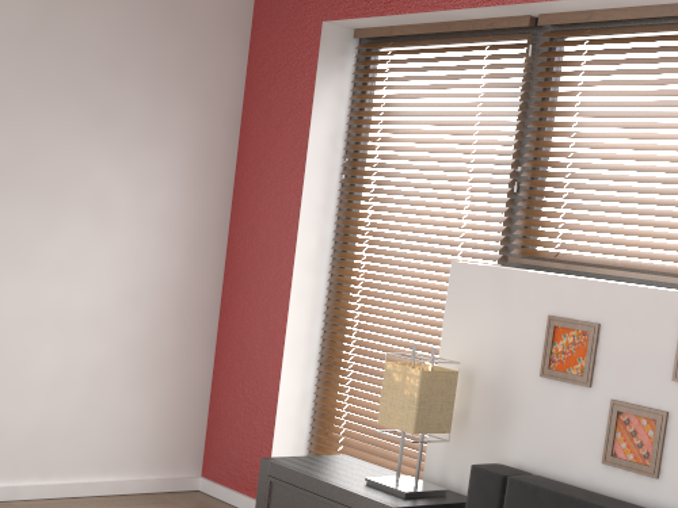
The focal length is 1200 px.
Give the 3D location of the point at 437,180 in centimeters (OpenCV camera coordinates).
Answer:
(39, -29, 480)

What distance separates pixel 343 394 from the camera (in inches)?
199

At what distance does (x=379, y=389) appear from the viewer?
4.88 meters

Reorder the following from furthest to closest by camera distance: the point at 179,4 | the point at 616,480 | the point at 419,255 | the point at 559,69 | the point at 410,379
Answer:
1. the point at 179,4
2. the point at 419,255
3. the point at 559,69
4. the point at 410,379
5. the point at 616,480

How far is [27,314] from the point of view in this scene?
4836mm

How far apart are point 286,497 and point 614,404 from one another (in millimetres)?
1189

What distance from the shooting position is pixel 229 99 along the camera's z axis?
5380 millimetres

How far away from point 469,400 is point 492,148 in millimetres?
1025

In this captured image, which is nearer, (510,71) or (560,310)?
(560,310)

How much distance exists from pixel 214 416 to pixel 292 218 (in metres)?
1.01

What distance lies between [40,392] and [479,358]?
1901 millimetres

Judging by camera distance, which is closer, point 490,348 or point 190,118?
point 490,348

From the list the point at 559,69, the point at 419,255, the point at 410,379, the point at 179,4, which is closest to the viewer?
the point at 410,379

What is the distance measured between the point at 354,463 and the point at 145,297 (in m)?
1.36

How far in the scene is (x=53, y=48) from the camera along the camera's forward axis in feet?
15.8

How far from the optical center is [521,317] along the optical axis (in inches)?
156

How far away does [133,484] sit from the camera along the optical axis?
17.1 ft

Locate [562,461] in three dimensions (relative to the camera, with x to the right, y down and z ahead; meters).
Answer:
(0.71, 0.66, 3.79)

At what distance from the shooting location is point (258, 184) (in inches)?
208

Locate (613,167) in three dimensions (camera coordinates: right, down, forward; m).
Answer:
(0.92, -0.29, 4.09)

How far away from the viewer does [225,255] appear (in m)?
5.44

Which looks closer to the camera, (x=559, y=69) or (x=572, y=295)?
(x=572, y=295)

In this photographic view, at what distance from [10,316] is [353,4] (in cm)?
186
